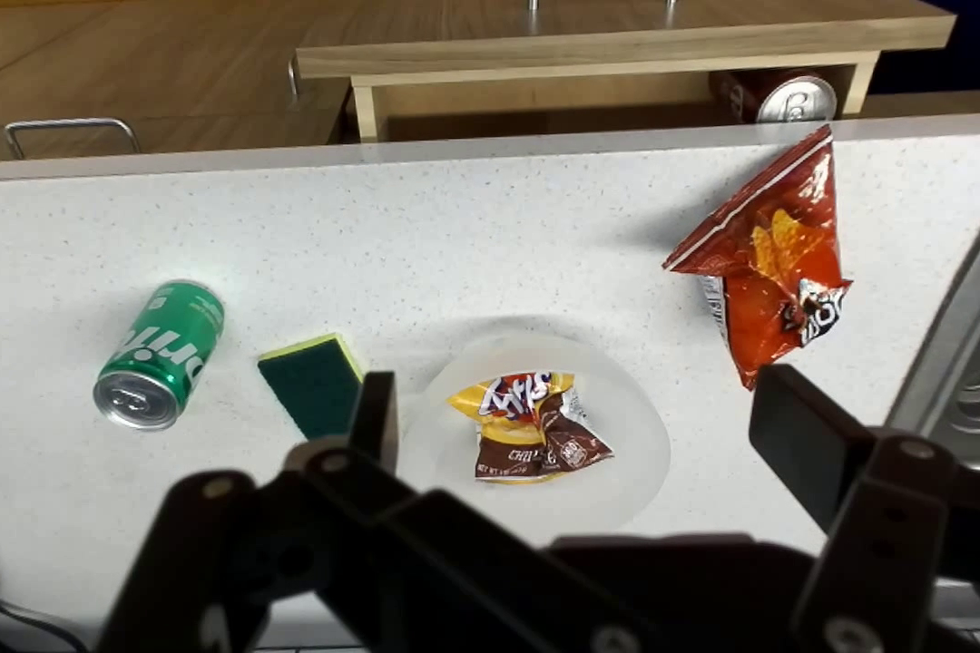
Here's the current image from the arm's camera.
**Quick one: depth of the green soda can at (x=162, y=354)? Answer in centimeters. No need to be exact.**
43 centimeters

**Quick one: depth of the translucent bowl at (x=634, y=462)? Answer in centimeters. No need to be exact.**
52 centimeters

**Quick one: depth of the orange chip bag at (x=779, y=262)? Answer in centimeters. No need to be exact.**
42 centimeters

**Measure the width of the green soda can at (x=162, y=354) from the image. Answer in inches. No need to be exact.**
2 inches

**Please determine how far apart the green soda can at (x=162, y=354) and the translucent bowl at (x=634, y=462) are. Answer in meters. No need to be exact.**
0.36 meters

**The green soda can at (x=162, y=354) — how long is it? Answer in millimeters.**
111 millimeters

